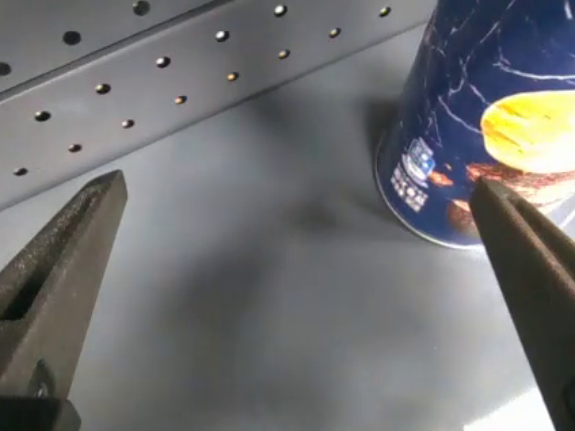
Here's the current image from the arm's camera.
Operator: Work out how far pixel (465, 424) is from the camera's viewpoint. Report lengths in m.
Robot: The depth is 0.168 m.
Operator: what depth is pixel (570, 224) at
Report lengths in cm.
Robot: Roughly 18.6 cm from the viewpoint.
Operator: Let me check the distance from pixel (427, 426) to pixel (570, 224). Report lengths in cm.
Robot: Estimated: 9.9 cm.
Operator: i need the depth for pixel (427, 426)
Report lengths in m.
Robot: Its depth is about 0.168 m.
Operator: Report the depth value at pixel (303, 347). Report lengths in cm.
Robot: 18.0 cm or so.
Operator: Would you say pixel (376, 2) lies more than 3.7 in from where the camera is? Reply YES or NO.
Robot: YES.
